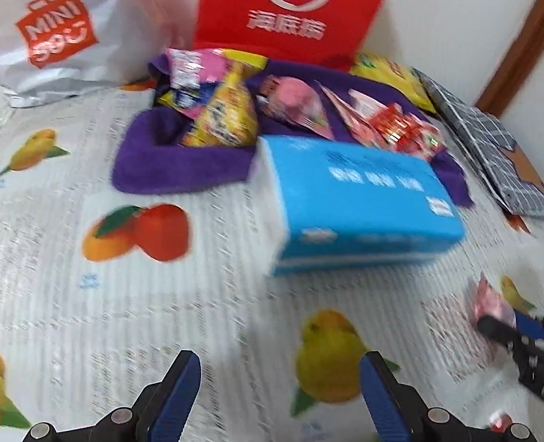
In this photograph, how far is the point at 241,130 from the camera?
0.652 ft

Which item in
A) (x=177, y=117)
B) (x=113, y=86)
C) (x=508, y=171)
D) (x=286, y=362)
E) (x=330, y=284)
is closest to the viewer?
(x=286, y=362)

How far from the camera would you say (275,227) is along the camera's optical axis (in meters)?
0.180

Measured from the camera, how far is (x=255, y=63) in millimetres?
291

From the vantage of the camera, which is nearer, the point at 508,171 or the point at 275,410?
the point at 275,410

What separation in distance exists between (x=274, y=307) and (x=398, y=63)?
22.63 inches

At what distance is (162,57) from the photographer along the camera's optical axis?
305 mm

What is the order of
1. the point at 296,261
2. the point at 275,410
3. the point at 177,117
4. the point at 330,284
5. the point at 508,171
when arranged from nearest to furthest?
1. the point at 275,410
2. the point at 296,261
3. the point at 330,284
4. the point at 177,117
5. the point at 508,171

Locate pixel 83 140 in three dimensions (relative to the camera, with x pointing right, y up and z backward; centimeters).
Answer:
(-18.8, 9.0, -25.4)

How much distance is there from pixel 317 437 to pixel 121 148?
24.7 centimetres

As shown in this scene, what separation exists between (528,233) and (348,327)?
1.258ft

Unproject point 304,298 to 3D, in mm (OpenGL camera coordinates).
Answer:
(22, -52, -199)

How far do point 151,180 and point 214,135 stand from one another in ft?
0.191

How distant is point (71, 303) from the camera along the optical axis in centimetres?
16.0

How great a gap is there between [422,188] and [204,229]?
167mm

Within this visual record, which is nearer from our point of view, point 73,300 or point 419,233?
point 73,300

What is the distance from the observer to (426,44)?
488 millimetres

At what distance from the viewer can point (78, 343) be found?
145mm

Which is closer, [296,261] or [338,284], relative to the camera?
[296,261]

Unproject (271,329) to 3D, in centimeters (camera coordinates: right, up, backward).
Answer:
(0.0, -6.8, -18.0)

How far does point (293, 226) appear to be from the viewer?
6.46 inches

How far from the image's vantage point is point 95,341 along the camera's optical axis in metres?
0.150

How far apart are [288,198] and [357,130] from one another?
19.5cm
